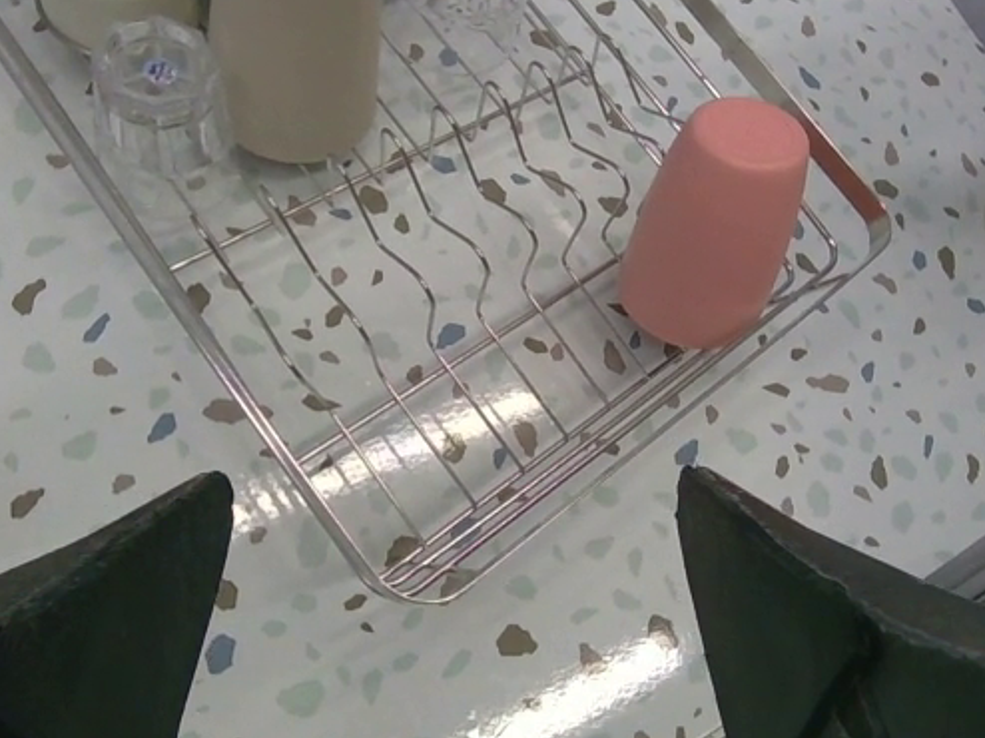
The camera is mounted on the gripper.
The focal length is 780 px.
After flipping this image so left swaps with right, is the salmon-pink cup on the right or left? Left
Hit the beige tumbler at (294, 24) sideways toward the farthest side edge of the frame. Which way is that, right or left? Right
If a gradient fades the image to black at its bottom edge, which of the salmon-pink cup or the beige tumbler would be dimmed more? The salmon-pink cup
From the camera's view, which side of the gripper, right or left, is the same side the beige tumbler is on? Left
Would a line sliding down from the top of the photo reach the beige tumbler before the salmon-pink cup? Yes
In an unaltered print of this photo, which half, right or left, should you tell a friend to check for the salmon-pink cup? Right
